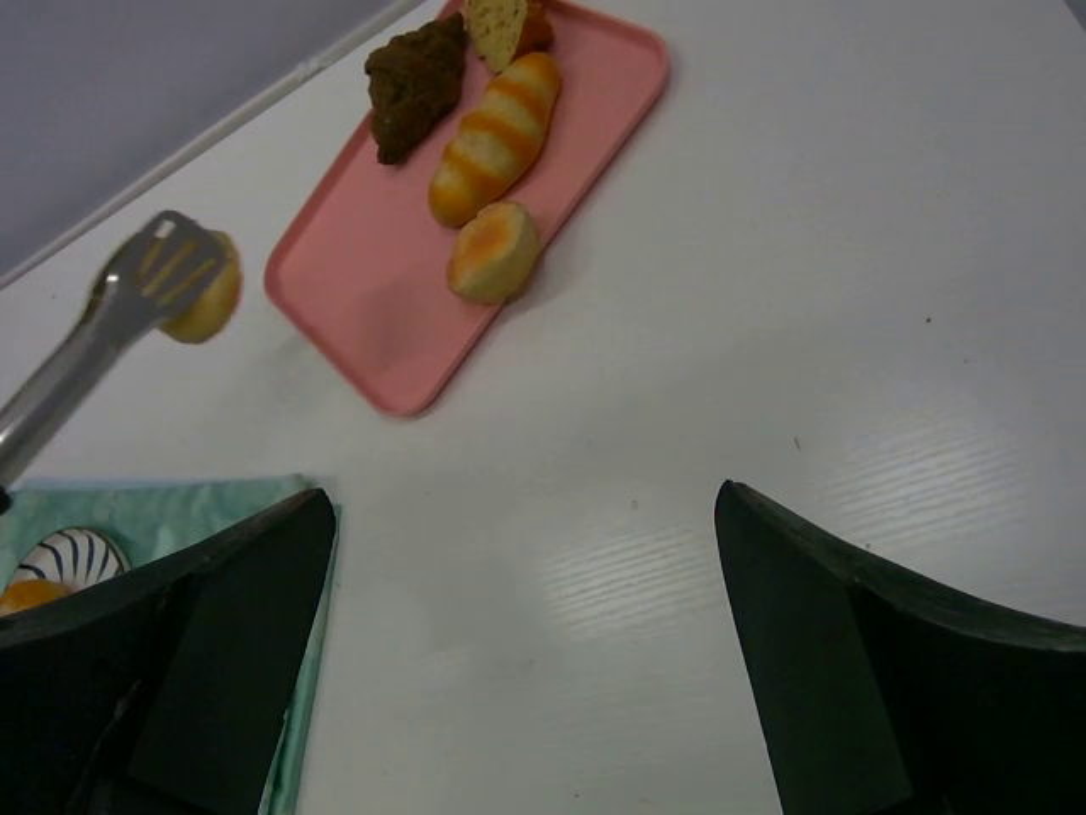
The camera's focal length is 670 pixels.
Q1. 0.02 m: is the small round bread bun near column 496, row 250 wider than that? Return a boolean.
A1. true

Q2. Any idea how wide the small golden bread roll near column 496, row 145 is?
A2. 0.05 m

